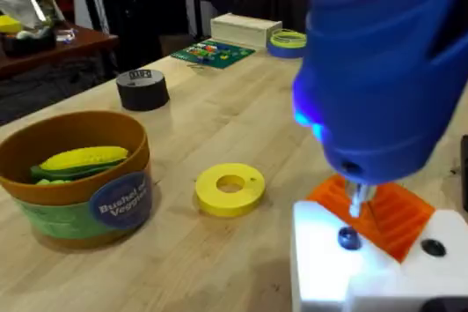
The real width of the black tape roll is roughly 0.083 m.
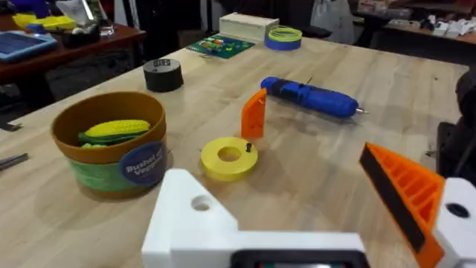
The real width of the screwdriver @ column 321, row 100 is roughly 0.044 m.
